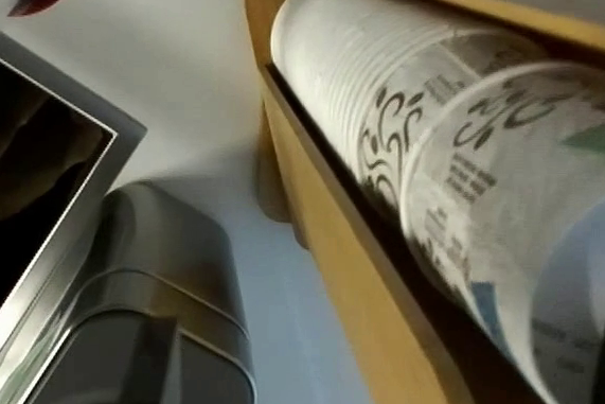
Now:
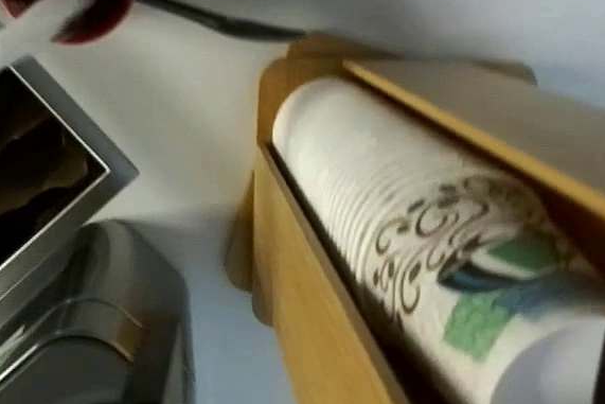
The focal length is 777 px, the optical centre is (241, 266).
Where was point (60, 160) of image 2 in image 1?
[76, 134]
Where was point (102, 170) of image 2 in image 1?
[110, 135]
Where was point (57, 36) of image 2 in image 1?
[15, 9]
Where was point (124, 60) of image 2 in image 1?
[101, 16]
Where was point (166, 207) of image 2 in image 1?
[186, 156]
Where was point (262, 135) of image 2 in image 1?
[260, 57]
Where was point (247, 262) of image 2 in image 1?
[279, 192]
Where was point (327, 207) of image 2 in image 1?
[327, 117]
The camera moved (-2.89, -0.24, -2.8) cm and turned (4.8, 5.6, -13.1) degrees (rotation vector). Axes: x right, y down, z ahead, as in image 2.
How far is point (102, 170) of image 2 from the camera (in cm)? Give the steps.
In image 1: (110, 135)
Lens distortion: small
With the camera's turn undone = (110, 135) rotated by (-4.8, -5.6, 13.1) degrees = (59, 164)
Disparity in x = 59 - 102 = -43 px
Pixels from centre = 59 - 241 = -182 px
Depth = (focal length × move right - pixels from centre × move ahead) / disparity = (777 × (-2.89) - (-182) × (-2.8)) / (-43) = (-2245.53 - 509.6) / (-43) = -2755.13 / (-43) = 64.1 cm
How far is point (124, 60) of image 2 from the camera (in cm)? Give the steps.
In image 1: (101, 16)
Lens distortion: small
With the camera's turn undone = (101, 16) rotated by (-4.8, -5.6, 13.1) degrees = (79, 48)
Disparity in x = 79 - 124 = -45 px
Pixels from centre = 79 - 241 = -162 px
Depth = (focal length × move right - pixels from centre × move ahead) / disparity = (777 × (-2.89) - (-162) × (-2.8)) / (-45) = (-2245.53 - 453.6) / (-45) = -2699.13 / (-45) = 60.0 cm
